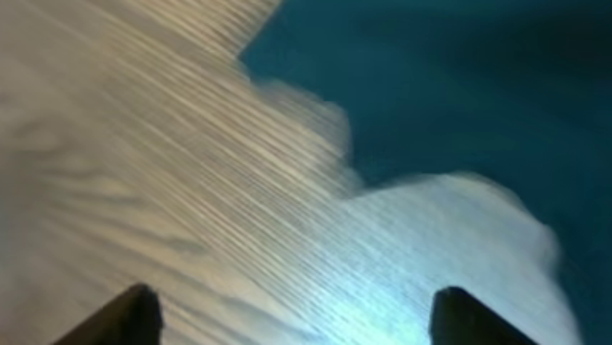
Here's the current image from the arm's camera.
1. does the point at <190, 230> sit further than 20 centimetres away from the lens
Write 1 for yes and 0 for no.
1
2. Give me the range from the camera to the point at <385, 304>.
21 centimetres
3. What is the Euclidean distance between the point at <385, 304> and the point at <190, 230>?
10 centimetres
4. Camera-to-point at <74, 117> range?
28 centimetres
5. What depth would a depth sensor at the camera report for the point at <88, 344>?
7 centimetres
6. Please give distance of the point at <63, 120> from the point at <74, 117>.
1 centimetre
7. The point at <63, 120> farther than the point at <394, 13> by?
10 centimetres
